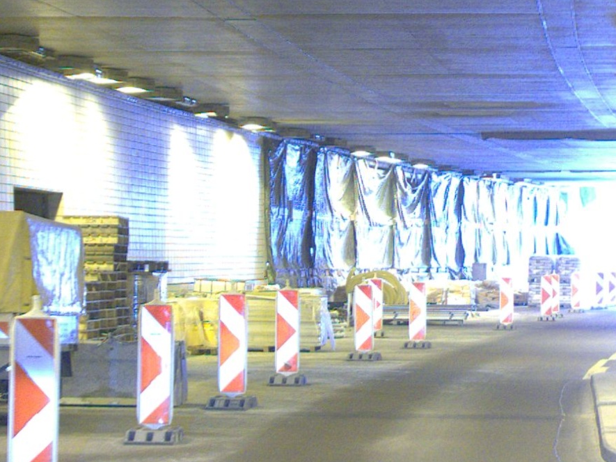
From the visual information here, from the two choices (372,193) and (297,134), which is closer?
(297,134)

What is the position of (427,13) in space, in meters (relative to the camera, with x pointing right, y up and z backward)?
(1.41, 2.55, -28.21)

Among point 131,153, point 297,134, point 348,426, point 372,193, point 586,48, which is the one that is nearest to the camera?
point 348,426

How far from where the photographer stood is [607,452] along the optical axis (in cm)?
1930

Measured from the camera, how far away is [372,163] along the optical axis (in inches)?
2495

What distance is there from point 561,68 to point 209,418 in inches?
567

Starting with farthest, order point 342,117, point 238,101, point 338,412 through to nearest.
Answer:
point 342,117
point 238,101
point 338,412

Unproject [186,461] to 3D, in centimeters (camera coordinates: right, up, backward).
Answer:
(-93, -175, -1824)

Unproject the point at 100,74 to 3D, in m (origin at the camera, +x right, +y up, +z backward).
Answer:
(-3.10, 2.32, -35.88)

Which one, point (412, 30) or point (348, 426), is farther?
point (412, 30)

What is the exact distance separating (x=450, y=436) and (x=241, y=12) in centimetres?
876

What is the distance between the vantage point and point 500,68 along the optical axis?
36189 mm

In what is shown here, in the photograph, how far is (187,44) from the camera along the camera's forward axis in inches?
1280

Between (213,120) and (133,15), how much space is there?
17.7 meters

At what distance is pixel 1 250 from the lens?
20894mm

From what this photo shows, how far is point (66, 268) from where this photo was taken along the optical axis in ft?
71.9

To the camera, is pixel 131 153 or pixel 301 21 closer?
pixel 301 21

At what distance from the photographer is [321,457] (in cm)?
1890

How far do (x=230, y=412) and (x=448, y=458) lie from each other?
218 inches

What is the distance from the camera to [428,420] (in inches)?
912

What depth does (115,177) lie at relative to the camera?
38.8m

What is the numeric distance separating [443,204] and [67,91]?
37.9 metres

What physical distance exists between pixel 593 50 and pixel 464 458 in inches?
590
